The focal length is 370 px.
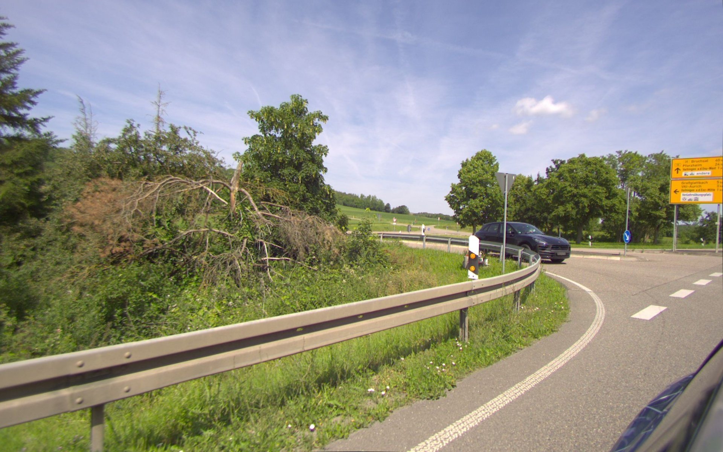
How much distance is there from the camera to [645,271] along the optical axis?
12602mm

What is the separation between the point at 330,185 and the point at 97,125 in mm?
12018

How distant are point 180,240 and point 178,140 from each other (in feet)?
14.0

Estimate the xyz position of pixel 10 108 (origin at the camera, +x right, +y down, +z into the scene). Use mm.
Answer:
(-13770, -4339, 14862)

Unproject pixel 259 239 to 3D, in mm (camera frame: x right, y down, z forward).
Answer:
(-4008, 712, 15357)

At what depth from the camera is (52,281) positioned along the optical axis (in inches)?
380

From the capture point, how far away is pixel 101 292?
25.3 feet

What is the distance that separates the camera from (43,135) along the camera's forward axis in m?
15.4

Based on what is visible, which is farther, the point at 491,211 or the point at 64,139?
the point at 491,211

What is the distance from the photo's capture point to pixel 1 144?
582 inches

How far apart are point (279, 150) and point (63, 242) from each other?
8325 mm

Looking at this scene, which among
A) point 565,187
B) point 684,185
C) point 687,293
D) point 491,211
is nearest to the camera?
point 687,293

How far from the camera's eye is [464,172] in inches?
2193

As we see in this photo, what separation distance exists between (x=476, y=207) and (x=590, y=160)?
1490 centimetres

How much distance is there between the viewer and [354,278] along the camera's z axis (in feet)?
32.9

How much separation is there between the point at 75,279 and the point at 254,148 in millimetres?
8863

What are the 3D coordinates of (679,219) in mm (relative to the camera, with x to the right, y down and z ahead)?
(44171, -317, 51125)

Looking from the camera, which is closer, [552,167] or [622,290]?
[622,290]

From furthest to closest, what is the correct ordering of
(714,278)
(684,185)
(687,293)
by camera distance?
(684,185) → (714,278) → (687,293)

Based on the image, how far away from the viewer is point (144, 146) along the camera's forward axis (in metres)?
13.1

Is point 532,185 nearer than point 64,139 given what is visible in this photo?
No

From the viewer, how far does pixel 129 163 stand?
44.3ft

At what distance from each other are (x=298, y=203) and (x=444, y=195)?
145ft
